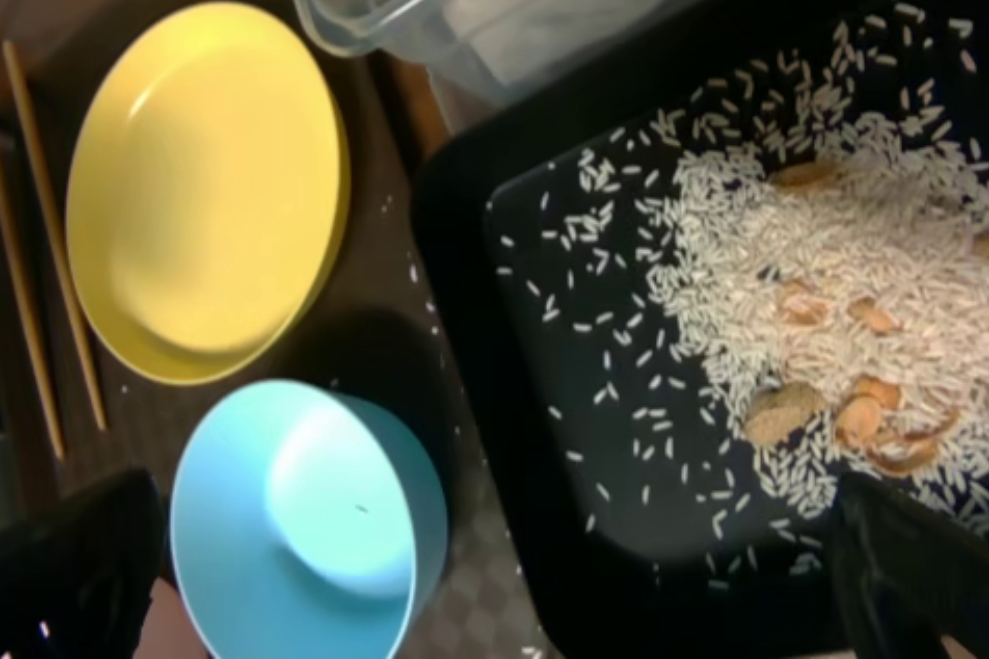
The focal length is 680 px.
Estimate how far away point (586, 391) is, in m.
0.25
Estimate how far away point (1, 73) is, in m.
0.44
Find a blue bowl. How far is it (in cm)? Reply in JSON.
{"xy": [310, 504], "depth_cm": 29.8}
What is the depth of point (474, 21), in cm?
20.1
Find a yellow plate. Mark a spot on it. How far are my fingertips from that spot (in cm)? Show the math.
Where the fingertips would meet: at (485, 529), depth ≈ 9.5 cm
Yellow plate: at (208, 183), depth ≈ 33.8 cm
Forward = object depth - fingertip depth = 33.8 - 9.5 = 24.3 cm
Right of the fingertips ≈ -13.9 cm
Down from the fingertips ≈ -8.4 cm
Distance = sqrt(forward^2 + right^2 + down^2) = sqrt(24.3^2 + (-13.9)^2 + (-8.4)^2) = 29.2 cm
